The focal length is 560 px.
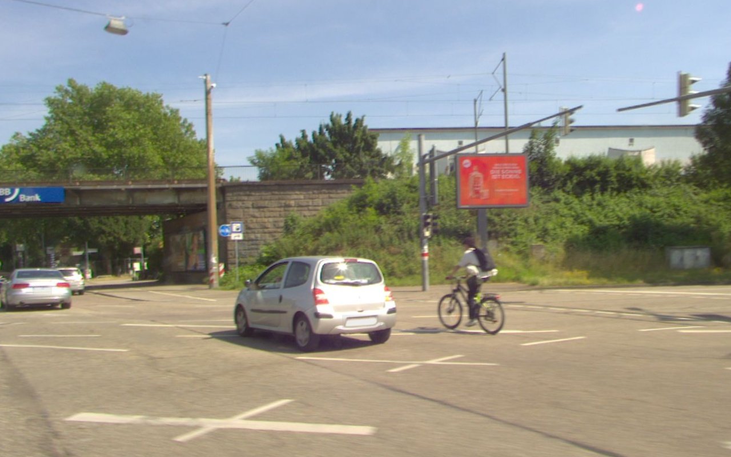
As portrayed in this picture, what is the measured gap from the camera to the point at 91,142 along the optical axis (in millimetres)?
74098

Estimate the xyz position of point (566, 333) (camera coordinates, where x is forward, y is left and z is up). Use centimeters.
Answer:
(1019, -380, -190)

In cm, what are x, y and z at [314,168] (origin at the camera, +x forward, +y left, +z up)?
(5432, 464, 542)

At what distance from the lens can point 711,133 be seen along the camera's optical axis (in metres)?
26.0

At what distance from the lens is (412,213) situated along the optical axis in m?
33.3

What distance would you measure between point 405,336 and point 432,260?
17678 millimetres

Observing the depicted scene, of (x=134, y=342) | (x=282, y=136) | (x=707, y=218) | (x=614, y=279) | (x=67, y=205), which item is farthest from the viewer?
(x=282, y=136)

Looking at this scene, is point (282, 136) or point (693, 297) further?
point (282, 136)

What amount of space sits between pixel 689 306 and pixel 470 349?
8.66 metres

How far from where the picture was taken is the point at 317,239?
3273 cm

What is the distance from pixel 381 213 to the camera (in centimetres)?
3321

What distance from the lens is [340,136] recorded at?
55.5m

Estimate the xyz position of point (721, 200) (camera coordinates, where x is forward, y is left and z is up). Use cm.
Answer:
(3301, -2222, 172)

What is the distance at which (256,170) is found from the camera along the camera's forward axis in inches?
1472

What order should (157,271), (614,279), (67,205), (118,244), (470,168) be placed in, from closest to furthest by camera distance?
(614,279), (470,168), (67,205), (157,271), (118,244)

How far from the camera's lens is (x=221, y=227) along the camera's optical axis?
3115 cm

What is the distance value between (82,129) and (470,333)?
73.2m

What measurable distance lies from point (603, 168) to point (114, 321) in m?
30.1

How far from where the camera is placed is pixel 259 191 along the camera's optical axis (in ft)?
122

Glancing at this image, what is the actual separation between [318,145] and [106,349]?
1862 inches

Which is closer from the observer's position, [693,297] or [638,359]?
[638,359]

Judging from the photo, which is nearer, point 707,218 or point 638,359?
point 638,359

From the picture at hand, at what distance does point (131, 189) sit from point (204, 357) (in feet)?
108
